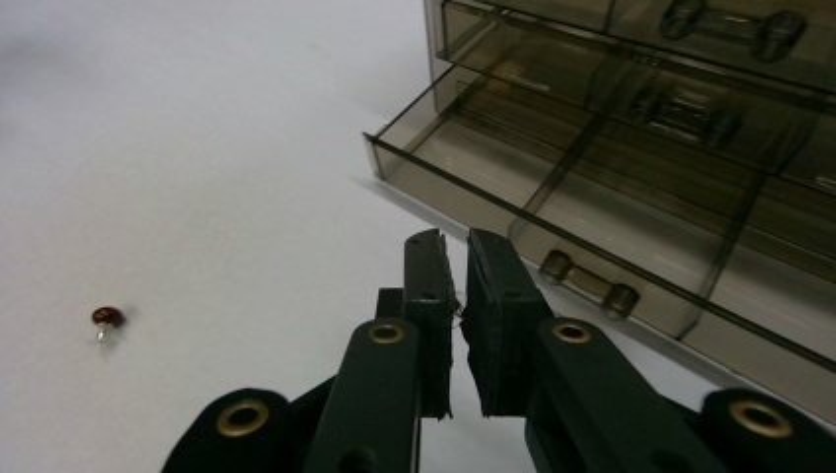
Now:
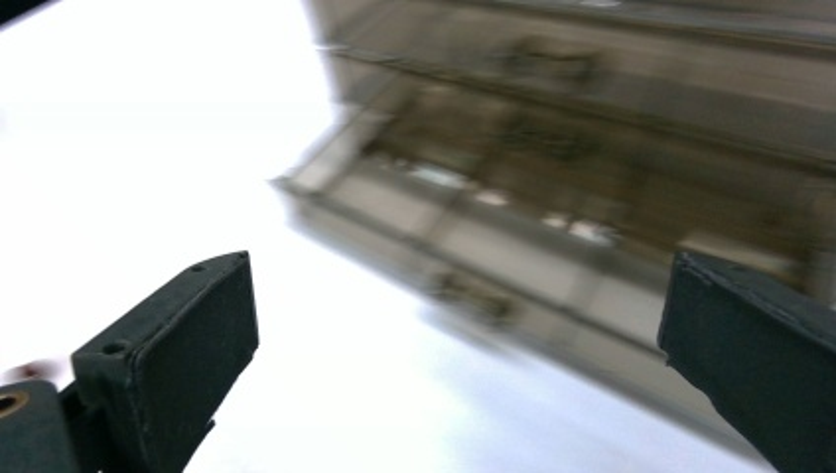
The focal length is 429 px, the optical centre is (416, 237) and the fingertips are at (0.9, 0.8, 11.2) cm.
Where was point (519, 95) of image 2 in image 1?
[668, 58]
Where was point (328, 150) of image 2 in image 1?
[412, 109]
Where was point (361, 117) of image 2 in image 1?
[447, 77]
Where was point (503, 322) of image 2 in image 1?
[621, 308]
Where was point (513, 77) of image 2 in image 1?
[666, 38]
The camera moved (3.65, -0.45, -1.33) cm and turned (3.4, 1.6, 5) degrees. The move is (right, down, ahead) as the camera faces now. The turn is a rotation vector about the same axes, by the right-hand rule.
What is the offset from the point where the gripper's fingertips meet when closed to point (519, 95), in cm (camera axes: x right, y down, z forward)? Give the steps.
In image 1: (668, 58)
Lens distortion: small
Without the rotation = (668, 58) rotated by (-3.4, -1.6, -5) degrees = (632, 70)
Shift in x = 632 - 519 = 113 px
Pixels from centre = 632 - 416 = 216 px
Depth = (focal length * move right - pixels from centre * move ahead) / shift = (429 * 3.65 - 216 * (-1.33)) / 113 = (1565.85 - (-287.28)) / 113 = 1853.13 / 113 = 16.4 cm
Right of the camera = (x - centre x) * depth / focal length = (519 - 416) * 16.4 / 429 = 3.9 cm
Down from the camera = (y - centre y) * depth / focal length = (95 - 237) * 16.4 / 429 = -5.4 cm
From the fingertips = (right, down, depth) - fingertips = (3.9, -5.4, 16.4) - (0.9, 0.8, 11.2) = (3.0, -6.2, 5.2) cm
Would the fingertips close on that exact spot? no
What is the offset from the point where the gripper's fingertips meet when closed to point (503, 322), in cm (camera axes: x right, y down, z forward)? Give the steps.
In image 1: (621, 308)
Lens distortion: small
Without the rotation = (621, 308) rotated by (-3.4, -1.6, -5) degrees = (615, 316)
Shift in x = 615 - 503 = 112 px
Pixels from centre = 615 - 416 = 199 px
Depth = (focal length * move right - pixels from centre * move ahead) / shift = (429 * 3.65 - 199 * (-1.33)) / 112 = (1565.85 - (-264.67)) / 112 = 1830.52 / 112 = 16.3 cm
Right of the camera = (x - centre x) * depth / focal length = (503 - 416) * 16.3 / 429 = 3.3 cm
Down from the camera = (y - centre y) * depth / focal length = (322 - 237) * 16.3 / 429 = 3.2 cm
From the fingertips = (right, down, depth) - fingertips = (3.3, 3.2, 16.3) - (0.9, 0.8, 11.2) = (2.4, 2.4, 5.1) cm
Would the fingertips close on that exact spot? no
